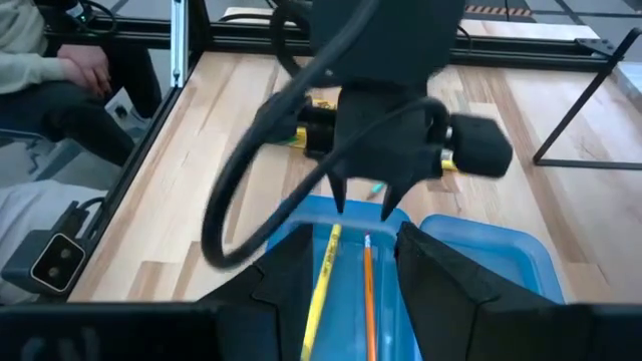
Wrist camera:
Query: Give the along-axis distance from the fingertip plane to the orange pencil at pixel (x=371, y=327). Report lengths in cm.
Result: About 13 cm along the axis.
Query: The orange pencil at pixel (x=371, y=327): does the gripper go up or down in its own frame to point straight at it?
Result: Move down.
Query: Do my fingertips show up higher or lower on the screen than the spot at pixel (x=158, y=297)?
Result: The fingertips are higher in the image.
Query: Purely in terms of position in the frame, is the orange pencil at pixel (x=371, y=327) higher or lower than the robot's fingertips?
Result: The orange pencil at pixel (x=371, y=327) is lower in the frame.
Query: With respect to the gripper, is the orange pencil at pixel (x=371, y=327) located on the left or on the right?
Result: Confirmed: right.
